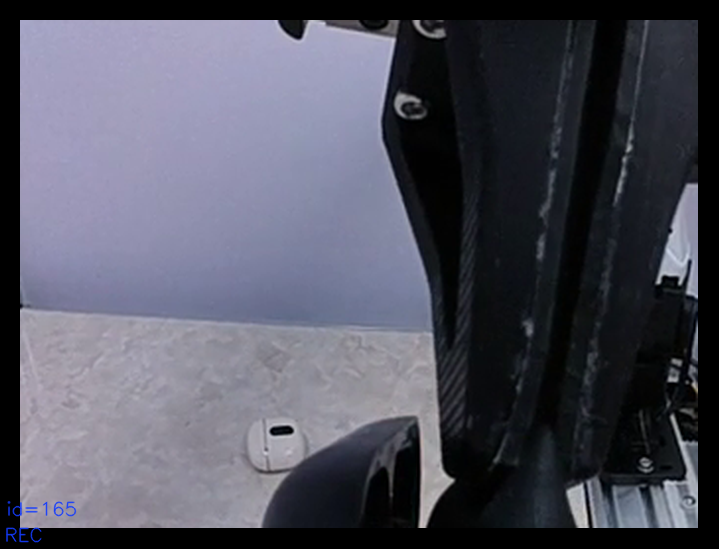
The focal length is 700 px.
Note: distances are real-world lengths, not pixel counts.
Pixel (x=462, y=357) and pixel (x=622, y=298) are 1.9 cm apart.
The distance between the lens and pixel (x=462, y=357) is 7.3 cm.
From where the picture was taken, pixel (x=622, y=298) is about 7.1 cm away.
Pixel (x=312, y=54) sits 71.4 cm from the camera.
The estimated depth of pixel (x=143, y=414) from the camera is 60.8 cm.
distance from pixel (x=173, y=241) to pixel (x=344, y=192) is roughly 22.5 cm
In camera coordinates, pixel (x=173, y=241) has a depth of 83.1 cm.
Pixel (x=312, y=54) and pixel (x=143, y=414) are 39.9 cm apart.
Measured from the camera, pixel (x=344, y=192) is 77.0 cm away.
